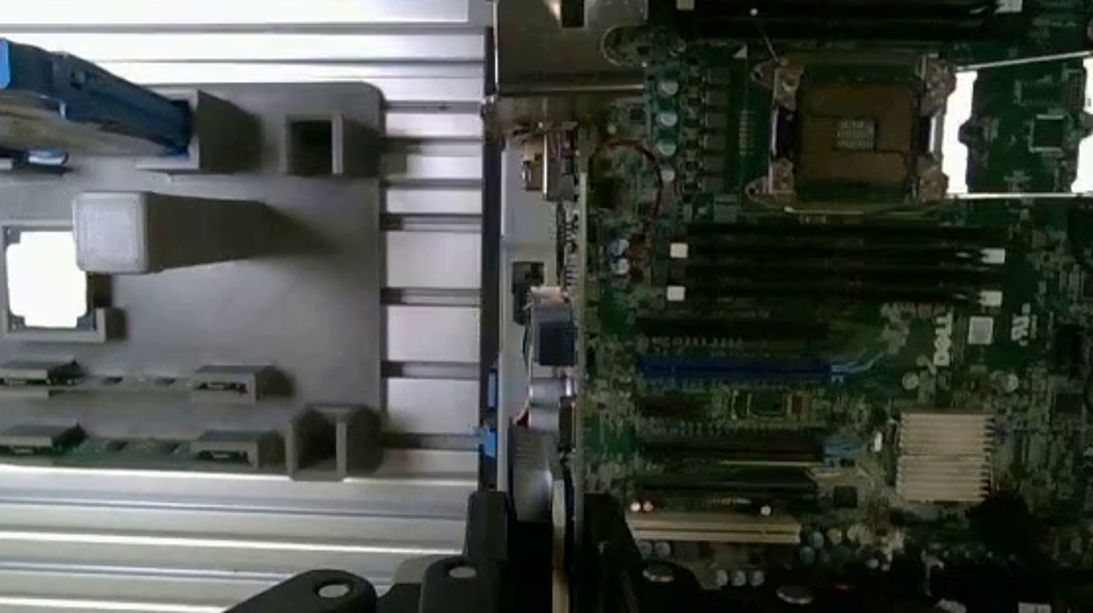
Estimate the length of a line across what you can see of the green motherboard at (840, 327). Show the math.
Real size ≈ 26.3 cm
Edges: (840, 40), (840, 568)
Size in pixels = 568 - 40 = 528 px
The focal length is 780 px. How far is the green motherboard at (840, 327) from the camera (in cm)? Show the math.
Distance from the camera = focal length × real size / size in pixels = 780 × 26.3 / 528 = 38.9 cm
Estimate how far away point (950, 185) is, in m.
0.362
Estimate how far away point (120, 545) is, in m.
0.434
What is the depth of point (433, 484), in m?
0.419
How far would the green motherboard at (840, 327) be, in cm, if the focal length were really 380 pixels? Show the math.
Distance from the camera = focal length × real size / size in pixels = 380 × 26.3 / 528 = 18.9 cm
